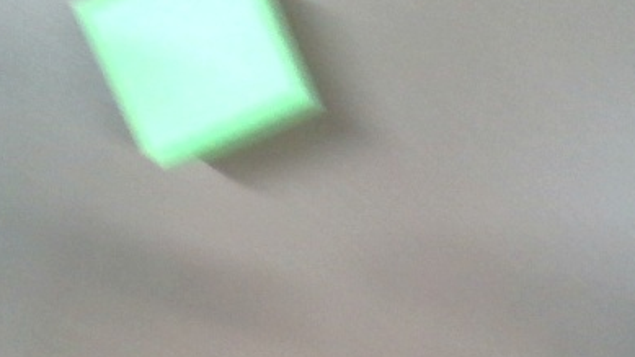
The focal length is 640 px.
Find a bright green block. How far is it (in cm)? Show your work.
Position in the image: (186, 33)
Endpoints: (113, 93), (279, 14)
Size in the image = sqrt((279 - 113)**2 + (93 - 14)**2) = 184 px
Real size ~ 6.5 cm
Depth = focal length * real size / size in the image = 640 * 6.5 / 184 = 22.6 cm
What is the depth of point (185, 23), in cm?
21.8
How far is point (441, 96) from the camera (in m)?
0.274
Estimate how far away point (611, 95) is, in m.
0.268
